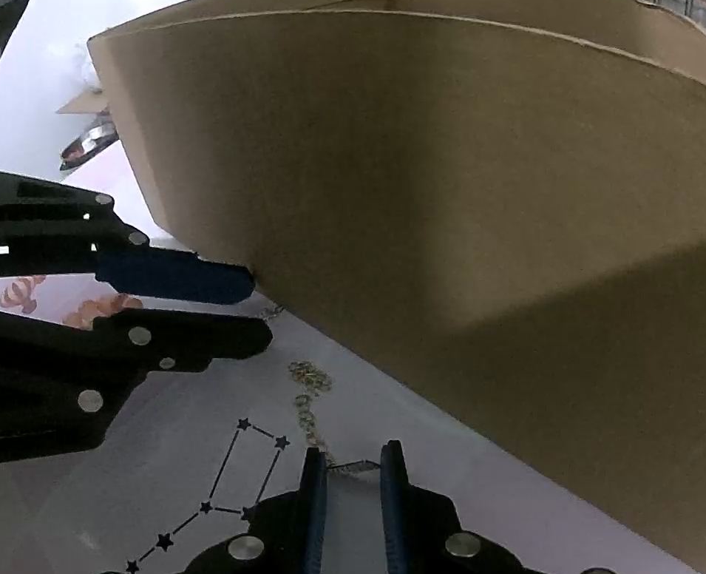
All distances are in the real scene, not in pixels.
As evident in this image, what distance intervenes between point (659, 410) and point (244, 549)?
91mm

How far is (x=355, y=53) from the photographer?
0.266 feet

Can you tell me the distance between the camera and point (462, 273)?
102 millimetres

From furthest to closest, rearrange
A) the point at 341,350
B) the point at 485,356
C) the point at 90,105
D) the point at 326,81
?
the point at 90,105 > the point at 341,350 > the point at 485,356 > the point at 326,81

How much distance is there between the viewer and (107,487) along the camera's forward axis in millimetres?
138

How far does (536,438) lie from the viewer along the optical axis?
12.0 cm

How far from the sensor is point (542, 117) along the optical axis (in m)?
0.066

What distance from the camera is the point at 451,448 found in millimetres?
139

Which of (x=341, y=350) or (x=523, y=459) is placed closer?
(x=523, y=459)

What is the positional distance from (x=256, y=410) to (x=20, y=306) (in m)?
0.174

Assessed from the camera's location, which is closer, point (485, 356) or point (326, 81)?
point (326, 81)

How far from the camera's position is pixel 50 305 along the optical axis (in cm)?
21.5

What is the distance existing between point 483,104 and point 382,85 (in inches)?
0.84

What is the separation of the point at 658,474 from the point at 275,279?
0.147 m

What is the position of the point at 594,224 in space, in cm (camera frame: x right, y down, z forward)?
(4.2, -1.2, 7.1)

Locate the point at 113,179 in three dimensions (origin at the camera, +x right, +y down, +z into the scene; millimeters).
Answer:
(-189, -92, 322)

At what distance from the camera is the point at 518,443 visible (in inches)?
5.03
